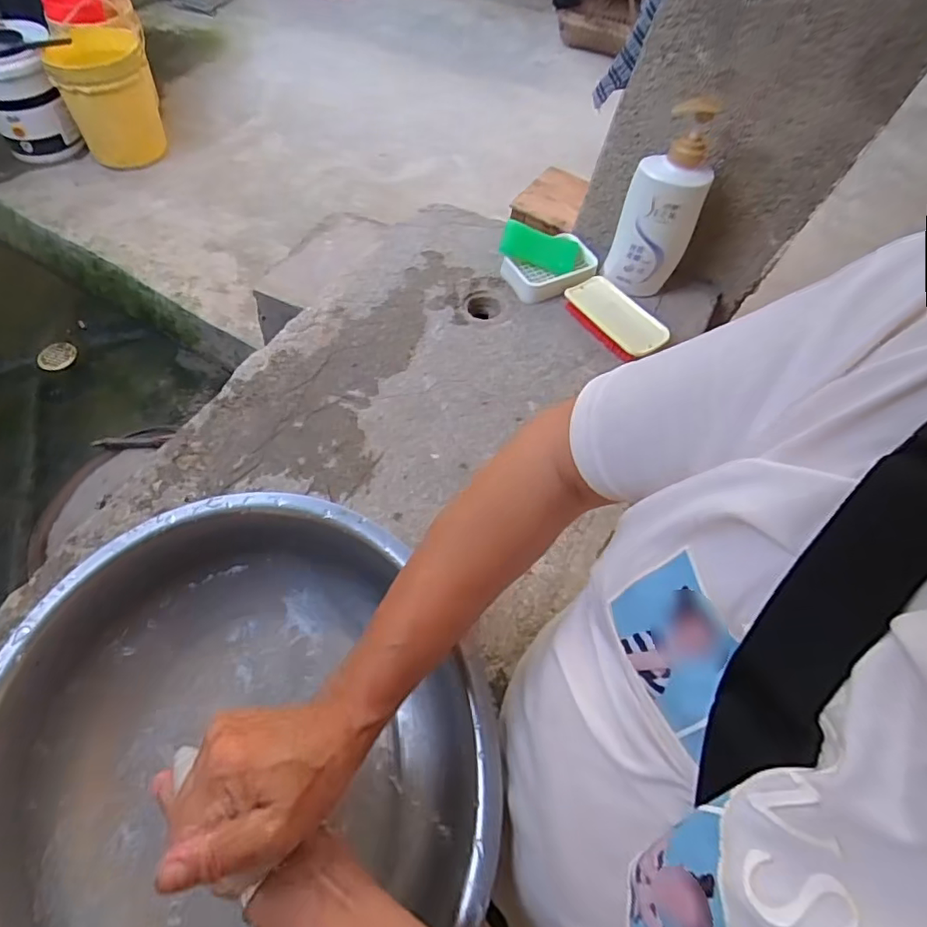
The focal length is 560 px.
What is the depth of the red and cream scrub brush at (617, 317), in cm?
72.9
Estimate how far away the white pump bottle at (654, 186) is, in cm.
69.4
